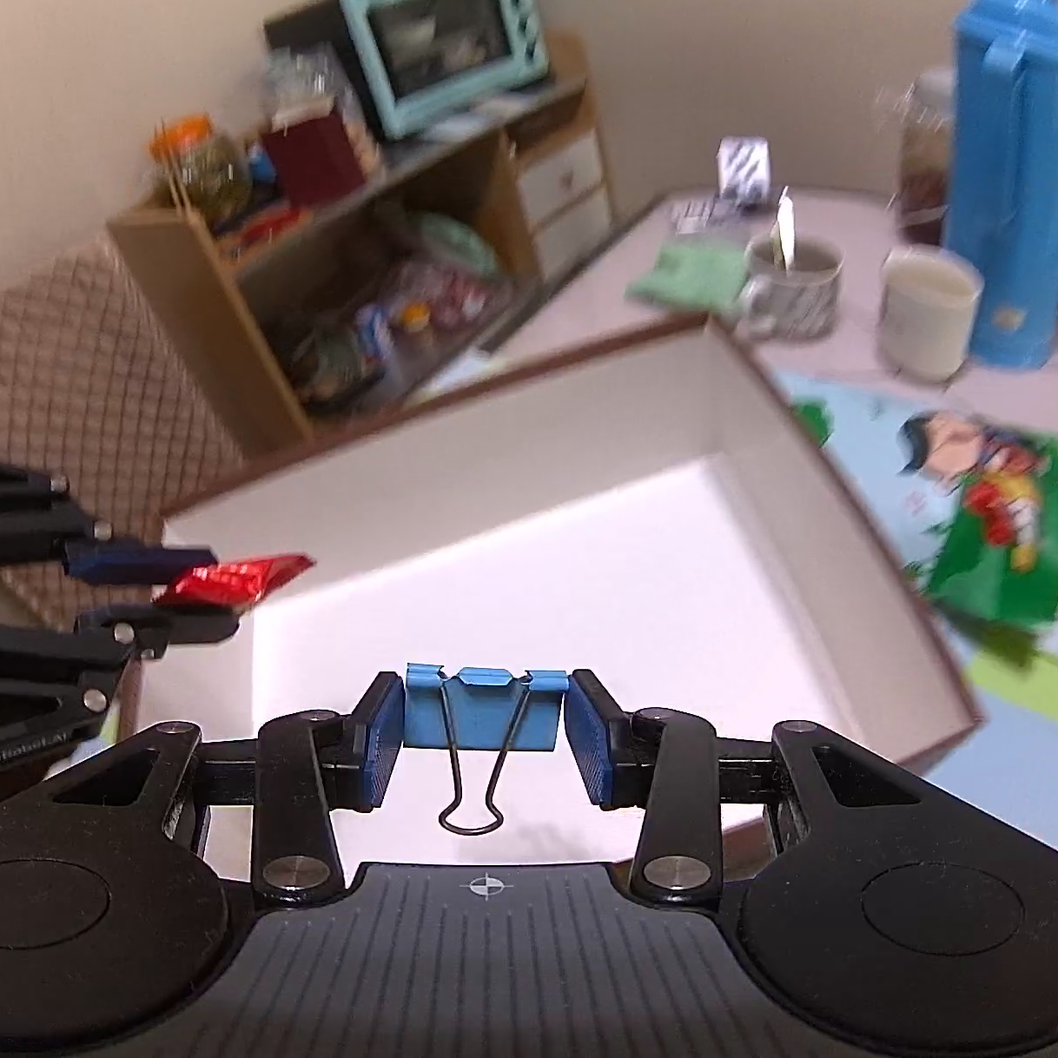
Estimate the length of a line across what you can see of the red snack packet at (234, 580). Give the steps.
Actual size ~ 1.9 cm
Edge pixels: (232, 561), (239, 614)
Size in pixels = sqrt((239 - 232)**2 + (614 - 561)**2) = 53 px
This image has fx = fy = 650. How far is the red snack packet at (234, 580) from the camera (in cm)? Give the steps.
Distance from the camera = focal length * actual size / size in pixels = 650 * 1.9 / 53 = 23.3 cm
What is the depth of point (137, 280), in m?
0.90
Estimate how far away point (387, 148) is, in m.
0.95
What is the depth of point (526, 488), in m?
0.39
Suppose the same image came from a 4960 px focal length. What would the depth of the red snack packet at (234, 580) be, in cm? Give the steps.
Distance from the camera = focal length * actual size / size in pixels = 4960 * 1.9 / 53 = 177.8 cm
